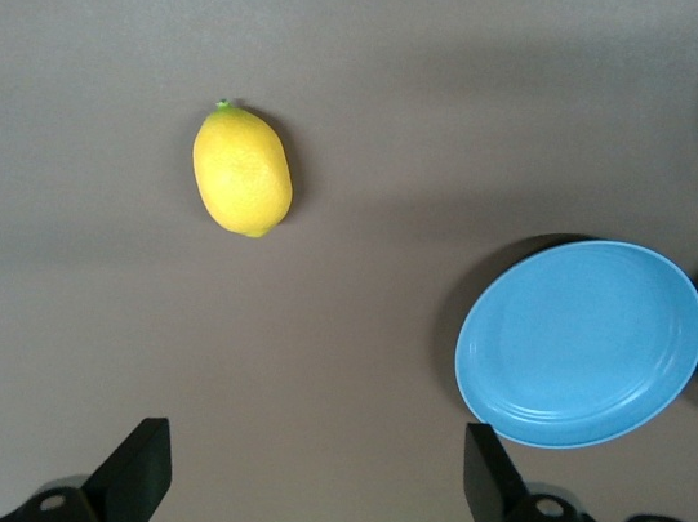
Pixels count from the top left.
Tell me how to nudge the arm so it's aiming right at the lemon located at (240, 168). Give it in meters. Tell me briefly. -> About 0.059 meters left and 0.105 meters up.
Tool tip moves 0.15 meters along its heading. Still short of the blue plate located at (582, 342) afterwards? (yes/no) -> Yes
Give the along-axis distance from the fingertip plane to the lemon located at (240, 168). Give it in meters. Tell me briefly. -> 0.162 meters in the pointing direction.
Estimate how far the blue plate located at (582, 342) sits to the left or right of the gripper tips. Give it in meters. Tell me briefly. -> Something like 0.206 meters right.
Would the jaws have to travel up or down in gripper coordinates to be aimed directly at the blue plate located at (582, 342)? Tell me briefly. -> Shift down.
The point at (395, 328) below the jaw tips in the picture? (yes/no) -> No.
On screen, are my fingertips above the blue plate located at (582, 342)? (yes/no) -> No.
